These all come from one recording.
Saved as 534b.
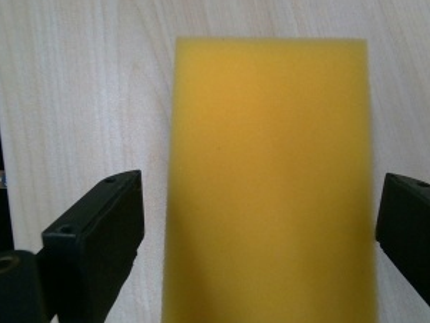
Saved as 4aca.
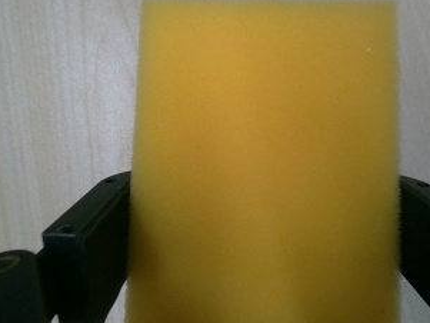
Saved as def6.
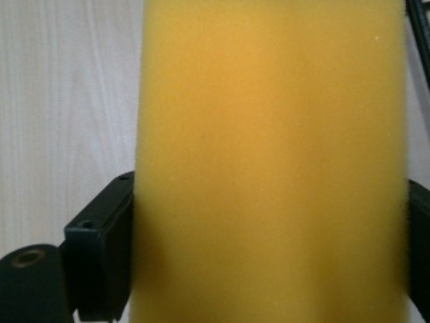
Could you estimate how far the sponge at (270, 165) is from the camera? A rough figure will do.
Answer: approximately 6 cm
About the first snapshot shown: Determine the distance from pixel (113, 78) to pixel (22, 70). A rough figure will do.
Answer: approximately 5 cm
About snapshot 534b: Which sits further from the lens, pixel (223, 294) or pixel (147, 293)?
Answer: pixel (147, 293)
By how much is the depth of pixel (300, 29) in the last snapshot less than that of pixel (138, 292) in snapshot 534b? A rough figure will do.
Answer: 7 cm
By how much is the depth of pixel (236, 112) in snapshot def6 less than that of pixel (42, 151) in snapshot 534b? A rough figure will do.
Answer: 8 cm
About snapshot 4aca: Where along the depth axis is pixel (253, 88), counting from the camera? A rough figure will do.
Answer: approximately 7 cm
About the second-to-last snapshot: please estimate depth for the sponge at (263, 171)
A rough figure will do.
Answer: approximately 7 cm
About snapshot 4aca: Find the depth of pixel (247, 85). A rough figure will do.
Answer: approximately 7 cm
